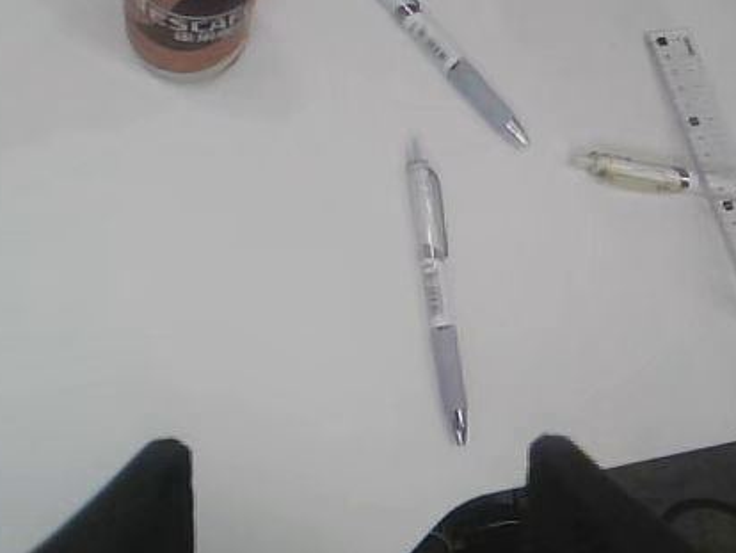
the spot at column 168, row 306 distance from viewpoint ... 39.1cm
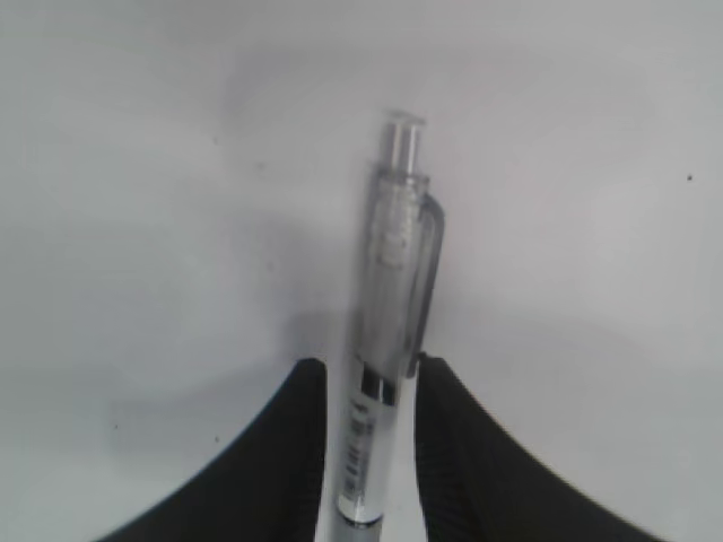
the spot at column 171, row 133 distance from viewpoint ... 11.1cm
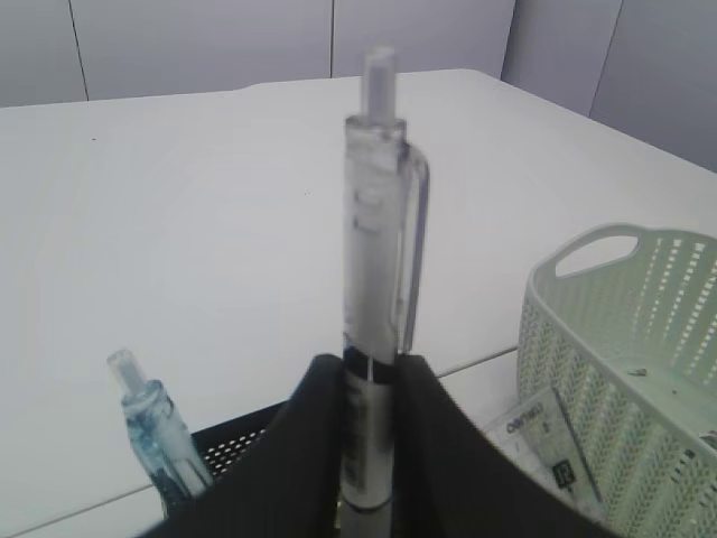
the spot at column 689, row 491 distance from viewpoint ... 20.8cm
